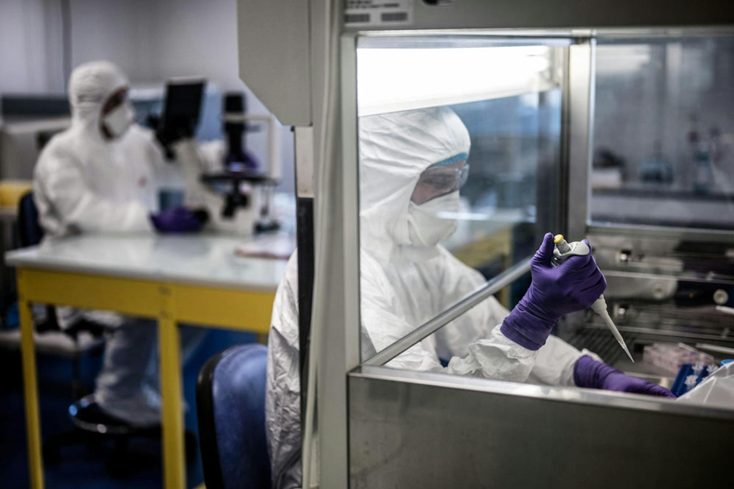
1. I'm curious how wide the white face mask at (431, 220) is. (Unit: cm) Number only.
13.9
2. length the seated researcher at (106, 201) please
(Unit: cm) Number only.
133.7
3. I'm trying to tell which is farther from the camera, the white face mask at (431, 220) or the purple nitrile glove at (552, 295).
white face mask
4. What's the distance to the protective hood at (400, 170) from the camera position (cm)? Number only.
215.4
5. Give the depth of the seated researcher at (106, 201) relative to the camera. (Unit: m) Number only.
4.200
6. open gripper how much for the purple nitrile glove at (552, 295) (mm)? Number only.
98
